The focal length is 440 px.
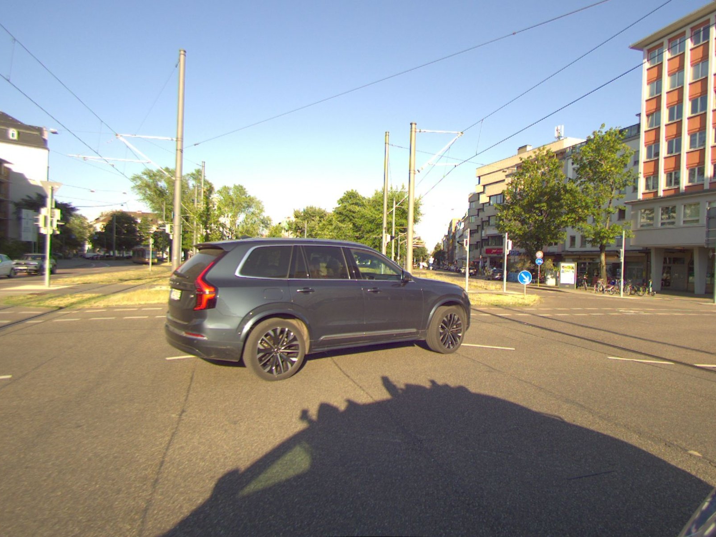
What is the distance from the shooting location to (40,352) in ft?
22.9

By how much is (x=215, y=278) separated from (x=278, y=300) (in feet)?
2.51

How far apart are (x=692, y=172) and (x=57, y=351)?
147ft

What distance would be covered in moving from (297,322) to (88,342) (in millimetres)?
4444

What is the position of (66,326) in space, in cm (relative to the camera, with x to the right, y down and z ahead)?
(-606, 116, 954)

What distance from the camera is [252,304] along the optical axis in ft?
17.2

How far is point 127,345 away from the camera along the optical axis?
753 cm

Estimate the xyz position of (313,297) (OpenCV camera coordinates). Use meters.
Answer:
(-0.57, 0.36, 5.79)

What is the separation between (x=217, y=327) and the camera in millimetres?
5106

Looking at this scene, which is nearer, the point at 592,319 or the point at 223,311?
the point at 223,311

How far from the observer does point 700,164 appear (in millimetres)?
35489

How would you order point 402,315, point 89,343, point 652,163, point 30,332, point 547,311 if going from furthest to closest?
1. point 652,163
2. point 547,311
3. point 30,332
4. point 89,343
5. point 402,315

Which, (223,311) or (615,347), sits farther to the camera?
(615,347)

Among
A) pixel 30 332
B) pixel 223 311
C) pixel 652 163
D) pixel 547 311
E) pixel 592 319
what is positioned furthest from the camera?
pixel 652 163

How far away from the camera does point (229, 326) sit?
5.16 metres

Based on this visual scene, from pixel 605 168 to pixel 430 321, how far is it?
39280mm

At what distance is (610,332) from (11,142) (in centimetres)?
10199

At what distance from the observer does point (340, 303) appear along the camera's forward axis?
235 inches

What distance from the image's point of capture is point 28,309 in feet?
41.5

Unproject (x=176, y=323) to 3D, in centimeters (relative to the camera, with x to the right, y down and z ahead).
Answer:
(-205, 60, 514)

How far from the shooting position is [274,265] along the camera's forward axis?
569cm

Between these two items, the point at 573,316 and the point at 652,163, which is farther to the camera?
the point at 652,163

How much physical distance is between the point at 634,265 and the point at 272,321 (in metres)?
54.5
